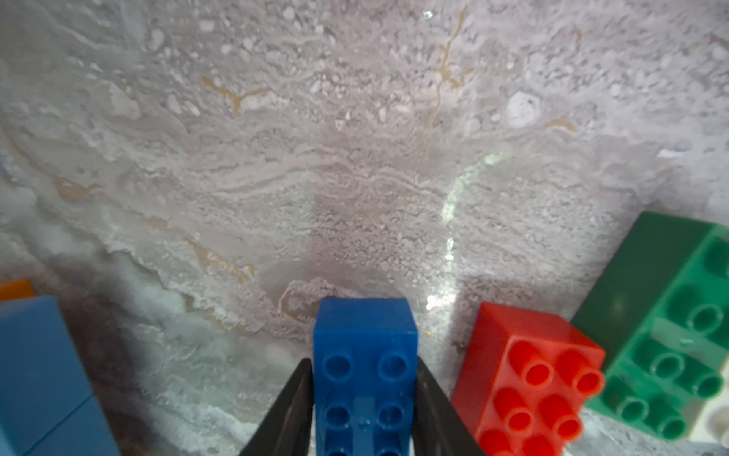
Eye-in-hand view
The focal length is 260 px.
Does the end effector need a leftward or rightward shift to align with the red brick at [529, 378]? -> Right
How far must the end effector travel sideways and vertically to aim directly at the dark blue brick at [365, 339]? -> 0.1 centimetres right and 2.5 centimetres up
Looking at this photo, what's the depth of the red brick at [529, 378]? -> Roughly 7.9 centimetres
